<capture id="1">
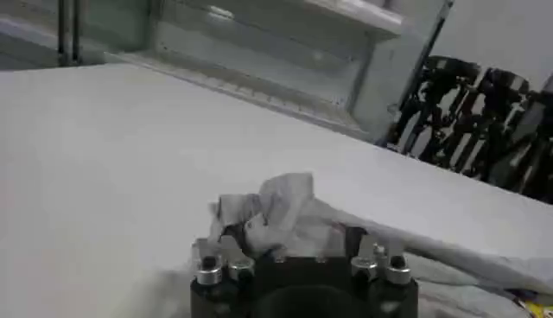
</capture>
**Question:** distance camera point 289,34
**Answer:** 121.1 centimeters

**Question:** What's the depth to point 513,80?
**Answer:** 109.1 centimeters

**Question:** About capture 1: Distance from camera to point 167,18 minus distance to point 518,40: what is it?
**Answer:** -26.5 centimeters

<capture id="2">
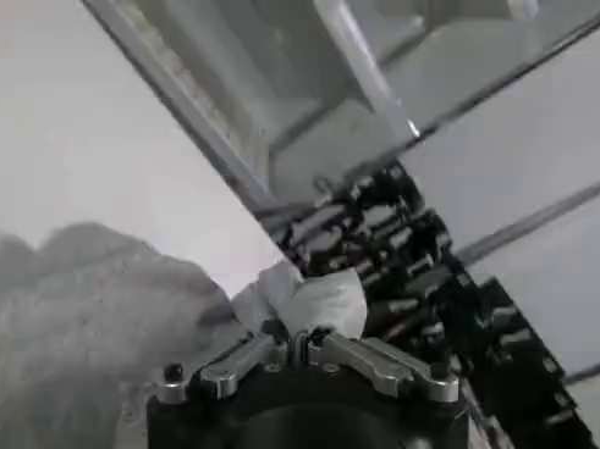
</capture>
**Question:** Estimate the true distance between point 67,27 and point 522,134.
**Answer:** 170.6 centimeters

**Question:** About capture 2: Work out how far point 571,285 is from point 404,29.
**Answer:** 168.4 centimeters

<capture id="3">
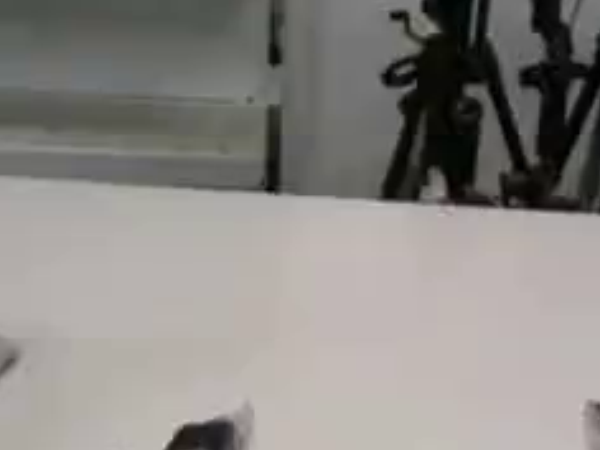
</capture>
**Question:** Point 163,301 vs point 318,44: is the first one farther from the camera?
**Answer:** No

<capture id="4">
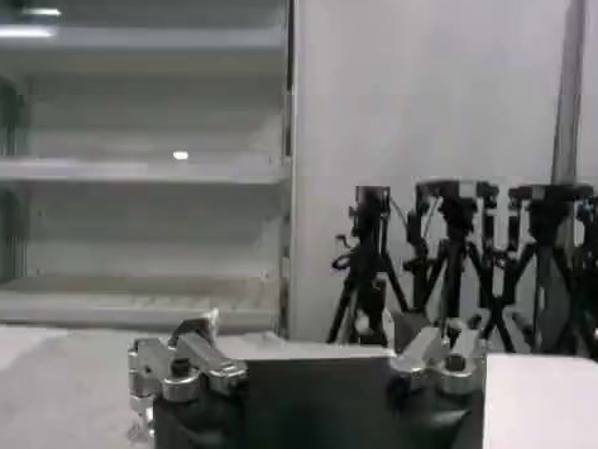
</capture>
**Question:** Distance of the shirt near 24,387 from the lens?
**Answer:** 51.3 centimeters

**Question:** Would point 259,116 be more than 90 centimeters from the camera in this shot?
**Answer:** Yes

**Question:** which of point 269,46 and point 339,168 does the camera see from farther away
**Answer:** Point 339,168

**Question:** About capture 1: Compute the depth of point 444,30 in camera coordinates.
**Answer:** 138.7 centimeters

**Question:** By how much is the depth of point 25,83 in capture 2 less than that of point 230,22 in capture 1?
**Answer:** 87.8 centimeters

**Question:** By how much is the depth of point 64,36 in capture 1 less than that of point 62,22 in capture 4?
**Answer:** 66.8 centimeters

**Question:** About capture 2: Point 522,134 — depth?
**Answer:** 168.2 centimeters

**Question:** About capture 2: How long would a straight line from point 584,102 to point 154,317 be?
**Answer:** 189.3 centimeters

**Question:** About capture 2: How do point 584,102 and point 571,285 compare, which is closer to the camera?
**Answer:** Point 584,102

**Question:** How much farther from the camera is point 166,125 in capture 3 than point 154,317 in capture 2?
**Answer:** 96.3 centimeters

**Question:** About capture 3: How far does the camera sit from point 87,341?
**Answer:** 43.5 centimeters

